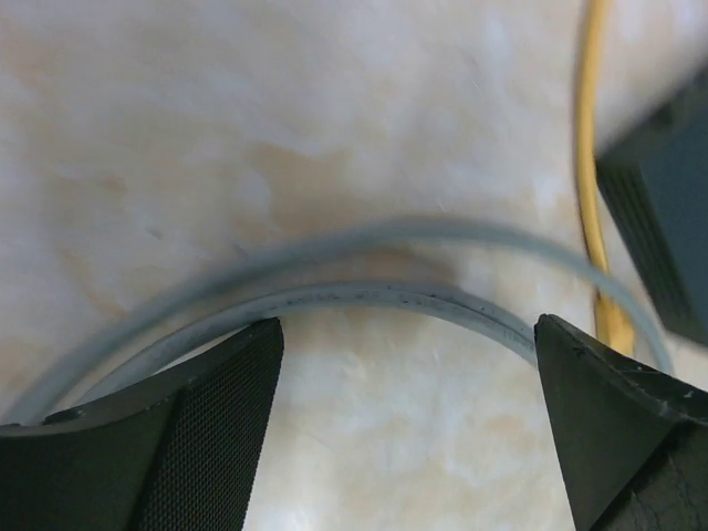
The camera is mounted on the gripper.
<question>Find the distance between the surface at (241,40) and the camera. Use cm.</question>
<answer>13.5 centimeters.</answer>
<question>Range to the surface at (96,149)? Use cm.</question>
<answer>13.3 centimeters.</answer>
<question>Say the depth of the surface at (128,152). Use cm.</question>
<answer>13.5 centimeters.</answer>
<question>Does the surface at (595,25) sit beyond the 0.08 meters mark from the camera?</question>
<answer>Yep.</answer>
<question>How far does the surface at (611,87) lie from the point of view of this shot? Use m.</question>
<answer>0.170 meters.</answer>
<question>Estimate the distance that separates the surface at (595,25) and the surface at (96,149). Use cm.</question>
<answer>16.4 centimeters.</answer>
